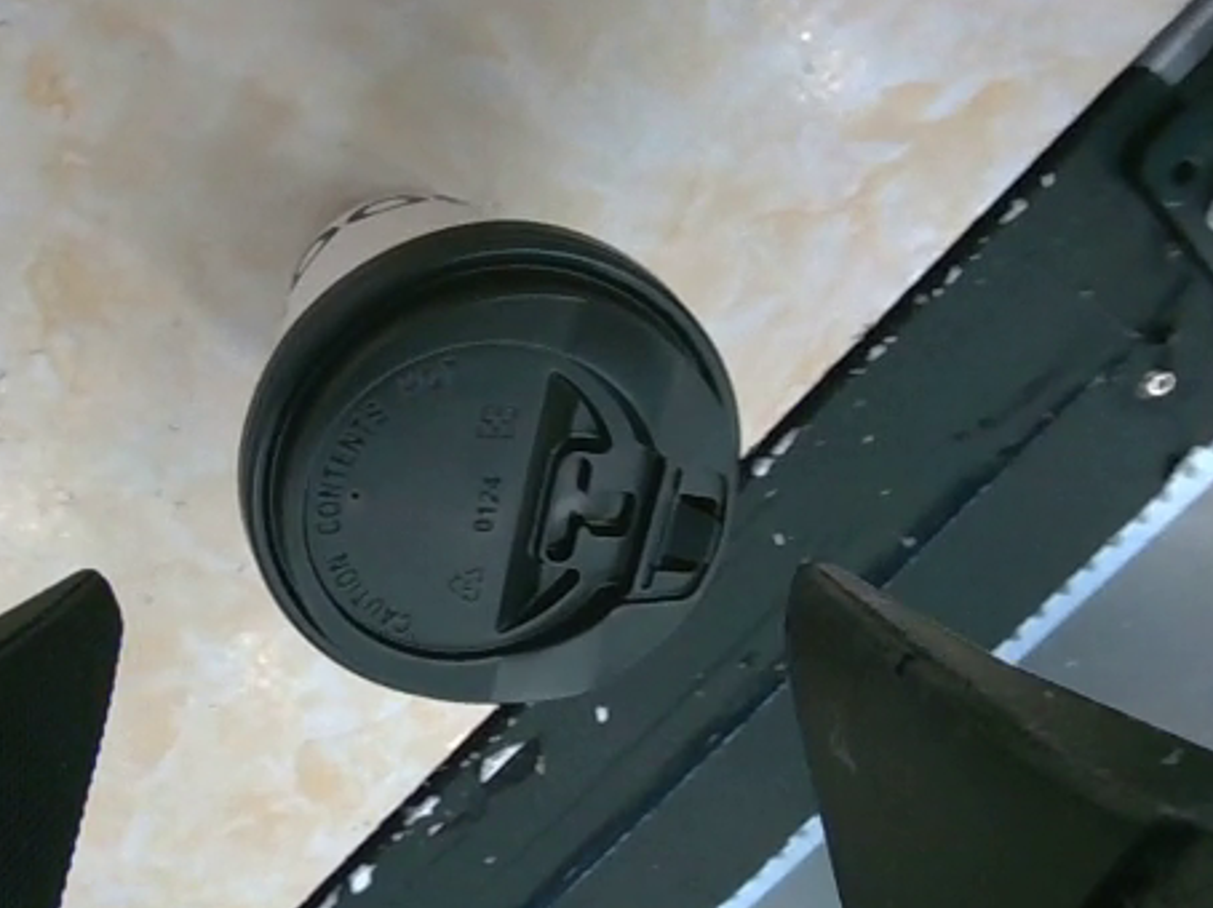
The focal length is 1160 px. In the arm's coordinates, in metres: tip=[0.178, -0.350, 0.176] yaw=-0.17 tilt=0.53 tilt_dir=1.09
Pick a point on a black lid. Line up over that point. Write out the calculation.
Black lid: at (492, 431)
Spot straight below the gripper: (402, 469)
Error right in the image ≈ 0.015 m
Error up in the image ≈ 0.007 m
Image right, in the arm's axes = (cos(yaw), sin(yaw)) = (cos(-0.17), sin(-0.17)) = (0.986, -0.169)
Image up, in the arm's axes = (-sin(yaw), cos(yaw)) = (0.169, 0.986)
Move = error right * image right + error up * image up = 0.015 * (0.986, -0.169) + 0.007 * (0.169, 0.986) = (0.016, 0.004) m
New position = tip + move = (0.178, -0.350) + (0.016, 0.004) = (0.194, -0.346) m
Length of the move = sqrt(0.016^2 + 0.004^2) = 0.016 m
Lined up before the move (within 0.02 m)? 0.016 < 0.02, so yes
